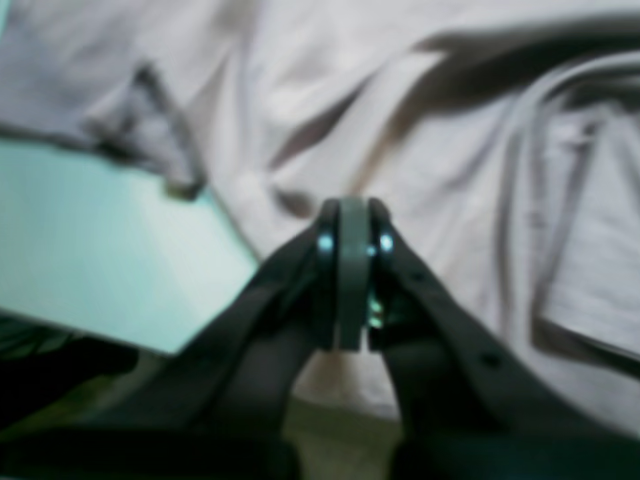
Query: From the camera, how far is the spot at pixel (501, 138)? Roughly is fine.
Result: 19 centimetres
Query: From the camera, how far is the spot at pixel (248, 209)? Roughly is fine.
Result: 21 centimetres
Query: From the camera, how far is the spot at pixel (446, 354)? Roughly is fine.
Result: 7 centimetres
Query: From the camera, how far is the spot at pixel (510, 136)? Roughly is fine.
Result: 18 centimetres
Query: From the camera, how far is the spot at pixel (607, 243)? Roughly is fine.
Result: 18 centimetres
Query: From the camera, how far is the spot at pixel (527, 23)? Roughly is fine.
Result: 18 centimetres
Query: What's the camera depth reading for the spot at pixel (27, 116)? Roughly is fine.
Result: 23 centimetres
Query: How far is the spot at pixel (510, 136) away from the spot at pixel (248, 209)? Roughly is fine.
Result: 15 centimetres
